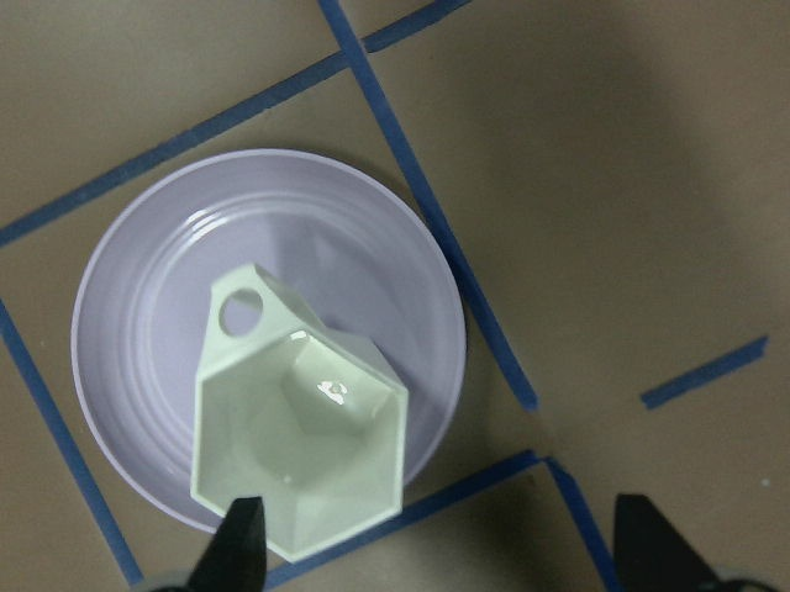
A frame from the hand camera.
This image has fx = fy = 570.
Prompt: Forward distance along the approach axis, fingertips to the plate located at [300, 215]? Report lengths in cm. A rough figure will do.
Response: 15 cm

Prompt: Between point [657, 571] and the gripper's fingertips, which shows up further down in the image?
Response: point [657, 571]

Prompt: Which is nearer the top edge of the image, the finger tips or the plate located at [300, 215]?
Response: the plate located at [300, 215]

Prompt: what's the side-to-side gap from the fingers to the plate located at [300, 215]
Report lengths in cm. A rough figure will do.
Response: left: 6 cm

